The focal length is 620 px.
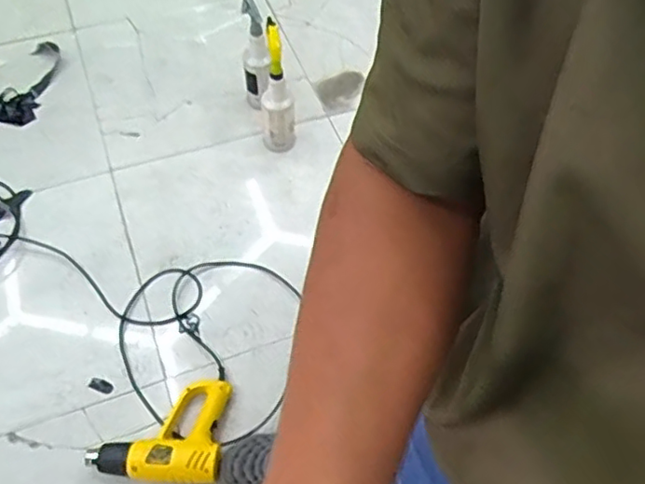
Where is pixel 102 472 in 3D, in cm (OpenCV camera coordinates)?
(-42.3, 44.4, 120.1)

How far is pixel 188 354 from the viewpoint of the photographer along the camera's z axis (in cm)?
137.7

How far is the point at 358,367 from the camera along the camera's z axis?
0.295 metres

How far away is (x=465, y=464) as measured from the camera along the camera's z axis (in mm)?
359

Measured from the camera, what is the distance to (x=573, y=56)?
0.671 ft

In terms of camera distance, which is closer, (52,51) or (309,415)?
(309,415)

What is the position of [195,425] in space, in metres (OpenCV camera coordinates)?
(-0.257, 0.371, 1.252)

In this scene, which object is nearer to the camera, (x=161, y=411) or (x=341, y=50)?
(x=161, y=411)

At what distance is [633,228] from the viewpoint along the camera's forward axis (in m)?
0.217

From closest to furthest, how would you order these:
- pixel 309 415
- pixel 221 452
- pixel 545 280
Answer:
pixel 545 280, pixel 309 415, pixel 221 452

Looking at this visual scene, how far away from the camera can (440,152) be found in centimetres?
30.7

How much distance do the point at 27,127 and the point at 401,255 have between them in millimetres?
1718

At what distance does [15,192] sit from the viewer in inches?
64.88

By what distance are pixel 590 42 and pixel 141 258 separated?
1.437 m

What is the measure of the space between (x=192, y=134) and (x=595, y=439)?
5.159 ft

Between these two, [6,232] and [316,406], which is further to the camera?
[6,232]

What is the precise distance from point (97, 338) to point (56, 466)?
0.935ft

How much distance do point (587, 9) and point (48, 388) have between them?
137.7cm

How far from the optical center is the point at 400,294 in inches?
12.38

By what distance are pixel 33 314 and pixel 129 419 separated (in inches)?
14.33

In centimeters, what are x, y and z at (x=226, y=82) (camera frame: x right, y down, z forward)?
(-28.5, -47.2, 183.6)

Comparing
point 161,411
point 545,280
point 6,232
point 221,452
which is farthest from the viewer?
point 6,232

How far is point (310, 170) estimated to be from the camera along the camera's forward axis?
1.730 metres
